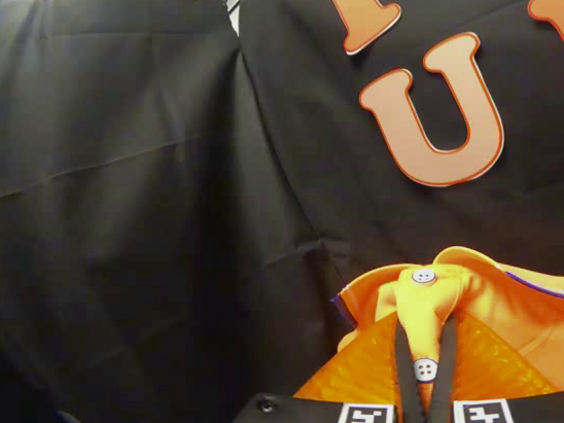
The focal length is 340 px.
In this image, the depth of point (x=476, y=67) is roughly 54.0 centimeters.
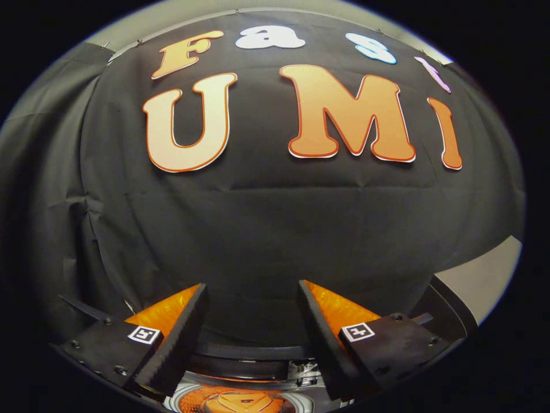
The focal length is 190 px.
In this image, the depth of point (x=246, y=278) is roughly 51.7 centimeters.
